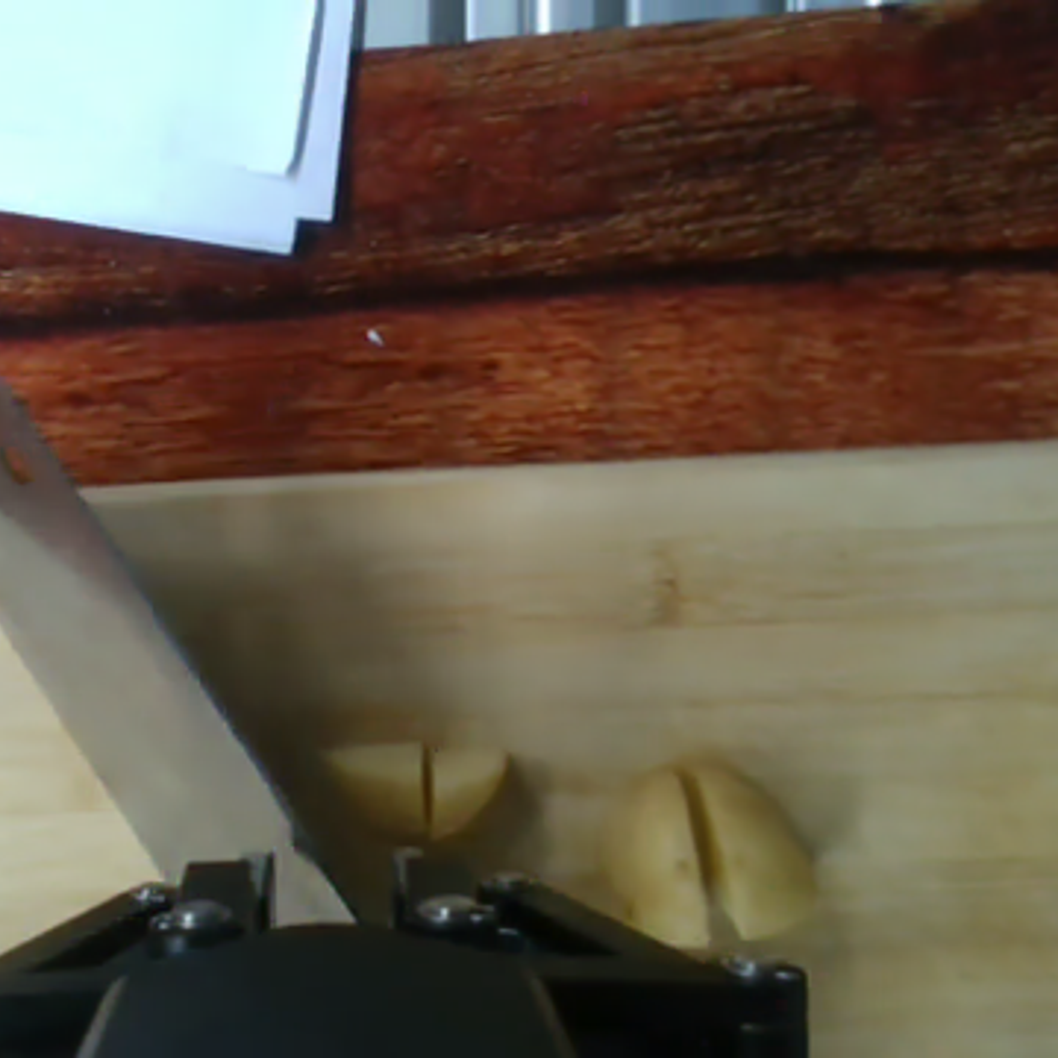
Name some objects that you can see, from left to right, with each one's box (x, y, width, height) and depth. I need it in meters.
- cut potato piece: [326, 741, 103, 100], 0.314 m
- cut potato piece: [429, 746, 79, 95], 0.316 m
- cut potato piece: [602, 767, 109, 182], 0.297 m
- cut potato piece: [685, 761, 132, 179], 0.295 m

